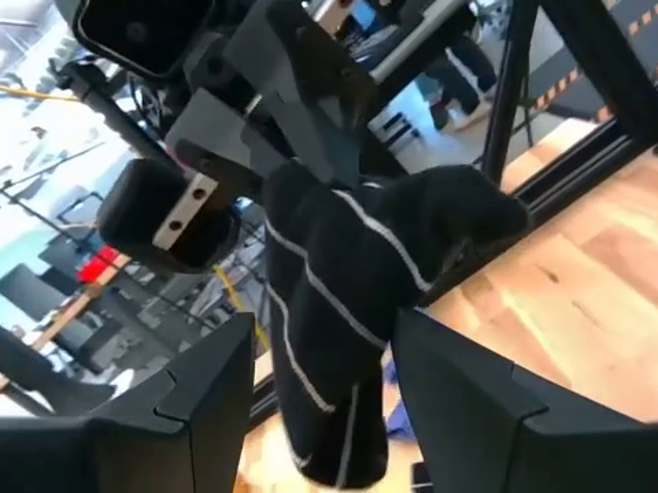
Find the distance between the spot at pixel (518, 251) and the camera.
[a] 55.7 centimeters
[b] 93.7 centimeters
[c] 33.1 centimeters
[a] 55.7 centimeters
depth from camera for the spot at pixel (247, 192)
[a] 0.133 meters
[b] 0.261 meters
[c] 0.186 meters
[c] 0.186 meters
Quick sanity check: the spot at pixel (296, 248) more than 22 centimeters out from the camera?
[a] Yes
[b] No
[b] No
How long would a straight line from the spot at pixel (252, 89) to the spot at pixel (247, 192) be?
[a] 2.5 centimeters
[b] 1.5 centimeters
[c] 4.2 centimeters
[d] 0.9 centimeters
[c] 4.2 centimeters
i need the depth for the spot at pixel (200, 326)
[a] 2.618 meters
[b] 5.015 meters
[a] 2.618 meters
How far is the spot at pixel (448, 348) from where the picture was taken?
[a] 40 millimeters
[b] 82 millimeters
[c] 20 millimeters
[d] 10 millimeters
[b] 82 millimeters
